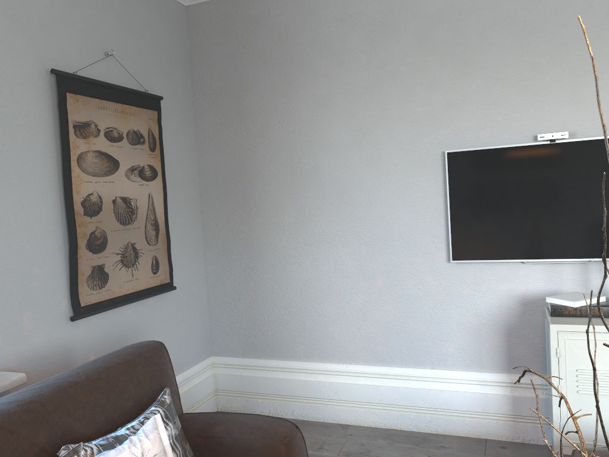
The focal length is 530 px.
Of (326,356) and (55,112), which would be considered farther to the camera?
(326,356)

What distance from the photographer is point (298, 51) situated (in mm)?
3152

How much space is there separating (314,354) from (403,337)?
57cm

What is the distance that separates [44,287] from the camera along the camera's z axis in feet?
7.56

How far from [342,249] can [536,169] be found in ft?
3.72

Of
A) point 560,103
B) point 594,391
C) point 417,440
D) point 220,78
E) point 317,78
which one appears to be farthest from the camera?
point 220,78

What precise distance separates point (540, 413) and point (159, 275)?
2187 millimetres

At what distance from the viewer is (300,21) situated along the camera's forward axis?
3.13 meters

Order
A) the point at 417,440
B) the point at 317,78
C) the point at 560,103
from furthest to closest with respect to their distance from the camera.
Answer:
the point at 317,78
the point at 417,440
the point at 560,103

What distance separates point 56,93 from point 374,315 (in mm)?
2032

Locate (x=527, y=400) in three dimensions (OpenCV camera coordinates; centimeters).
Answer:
(118, 92, 278)

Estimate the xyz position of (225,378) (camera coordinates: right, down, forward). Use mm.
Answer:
(-515, 1000, 3446)

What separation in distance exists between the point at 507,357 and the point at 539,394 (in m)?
0.24

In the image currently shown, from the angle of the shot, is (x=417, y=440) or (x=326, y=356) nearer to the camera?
(x=417, y=440)

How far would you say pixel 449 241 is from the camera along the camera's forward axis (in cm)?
291

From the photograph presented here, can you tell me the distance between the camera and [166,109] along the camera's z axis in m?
3.17

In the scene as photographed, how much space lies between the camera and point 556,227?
2.67 metres

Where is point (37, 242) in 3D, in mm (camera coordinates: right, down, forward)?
(-1153, 75, 2279)

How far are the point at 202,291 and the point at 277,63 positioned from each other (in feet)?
5.00

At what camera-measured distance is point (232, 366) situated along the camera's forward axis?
11.3 feet

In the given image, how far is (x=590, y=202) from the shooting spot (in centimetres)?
261

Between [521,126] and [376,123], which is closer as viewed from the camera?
[521,126]

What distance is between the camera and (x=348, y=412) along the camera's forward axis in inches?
124
